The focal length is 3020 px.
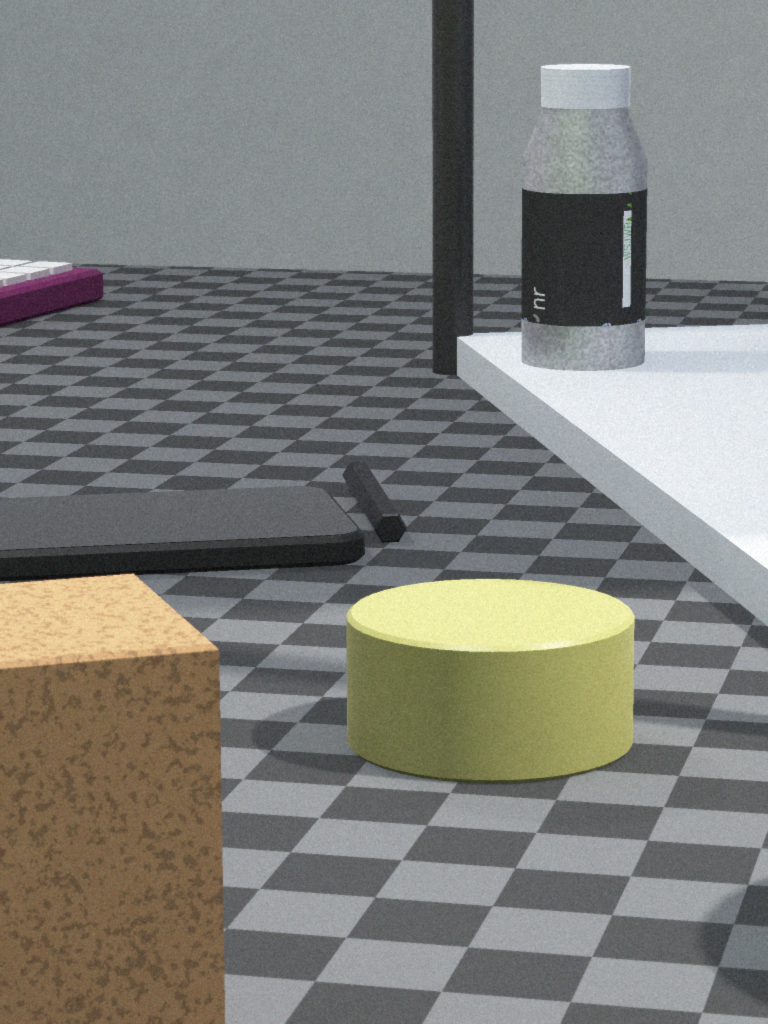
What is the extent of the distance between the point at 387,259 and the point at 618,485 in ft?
8.036

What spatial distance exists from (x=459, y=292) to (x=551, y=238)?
8.5cm

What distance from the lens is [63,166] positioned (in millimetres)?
3510

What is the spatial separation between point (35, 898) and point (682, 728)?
248 mm

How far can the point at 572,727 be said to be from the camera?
1.982 feet

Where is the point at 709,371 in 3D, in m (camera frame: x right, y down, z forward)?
(0.109, -0.047, 1.012)

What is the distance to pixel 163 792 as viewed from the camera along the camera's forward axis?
42.3cm

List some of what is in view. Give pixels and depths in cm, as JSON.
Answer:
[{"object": "bottle", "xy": [584, 224], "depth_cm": 100.4}]

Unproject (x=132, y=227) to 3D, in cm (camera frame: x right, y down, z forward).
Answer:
(-28.9, -32.7, 347.3)

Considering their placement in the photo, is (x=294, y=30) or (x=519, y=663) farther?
(x=294, y=30)

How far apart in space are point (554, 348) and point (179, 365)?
0.167 meters

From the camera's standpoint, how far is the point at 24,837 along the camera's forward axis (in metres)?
0.417

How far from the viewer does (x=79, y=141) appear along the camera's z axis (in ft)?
11.454

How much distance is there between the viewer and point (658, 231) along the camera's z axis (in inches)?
122.86

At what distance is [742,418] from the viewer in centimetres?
92.5

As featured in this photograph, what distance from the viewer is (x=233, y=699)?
2.182ft

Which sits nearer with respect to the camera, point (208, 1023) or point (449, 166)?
point (208, 1023)
